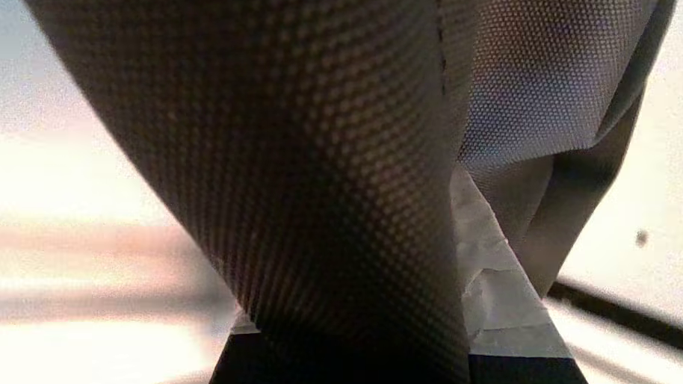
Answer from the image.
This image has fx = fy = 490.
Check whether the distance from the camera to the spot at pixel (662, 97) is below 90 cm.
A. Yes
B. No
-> A
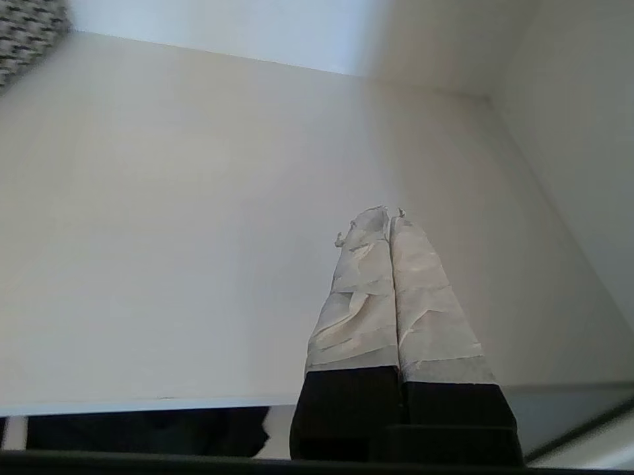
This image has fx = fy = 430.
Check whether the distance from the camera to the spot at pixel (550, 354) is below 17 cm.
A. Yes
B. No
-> B
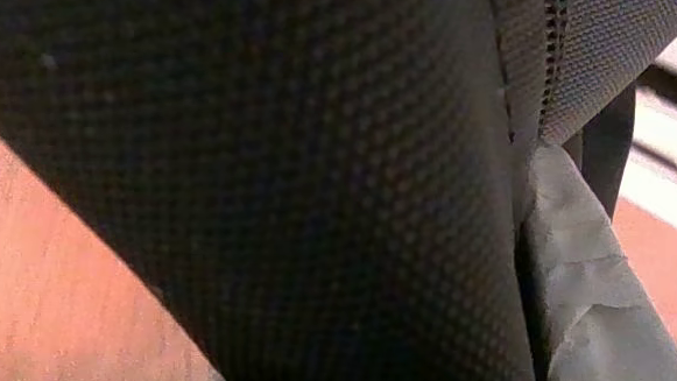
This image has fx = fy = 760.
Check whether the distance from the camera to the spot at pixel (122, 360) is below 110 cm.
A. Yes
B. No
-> A
